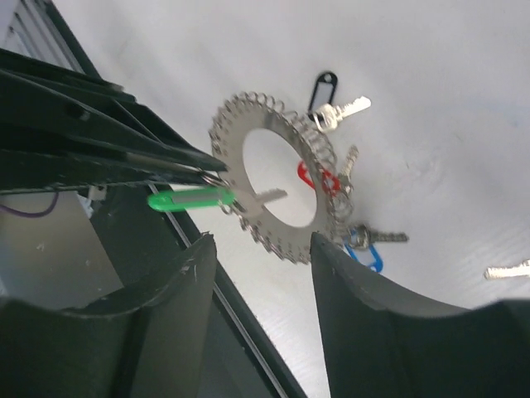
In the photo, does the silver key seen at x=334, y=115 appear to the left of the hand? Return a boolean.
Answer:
False
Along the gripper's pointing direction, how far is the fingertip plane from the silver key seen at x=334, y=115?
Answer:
About 6.9 inches.
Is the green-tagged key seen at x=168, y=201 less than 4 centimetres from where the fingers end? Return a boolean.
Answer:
False
